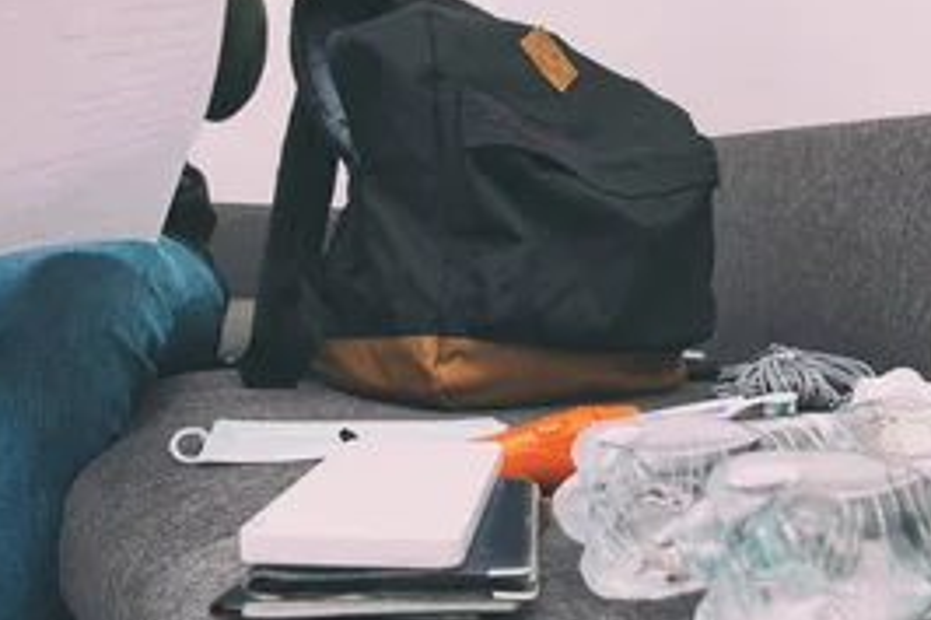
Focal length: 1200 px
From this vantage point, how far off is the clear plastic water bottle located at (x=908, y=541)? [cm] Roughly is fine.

45 centimetres.

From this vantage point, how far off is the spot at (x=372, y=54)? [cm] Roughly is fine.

83 centimetres.

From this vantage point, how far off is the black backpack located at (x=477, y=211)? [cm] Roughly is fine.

83 centimetres.

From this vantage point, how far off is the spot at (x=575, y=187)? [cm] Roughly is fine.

84 centimetres.

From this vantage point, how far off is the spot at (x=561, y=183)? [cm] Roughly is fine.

84 centimetres.

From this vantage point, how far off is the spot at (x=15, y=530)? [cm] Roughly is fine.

65 centimetres.

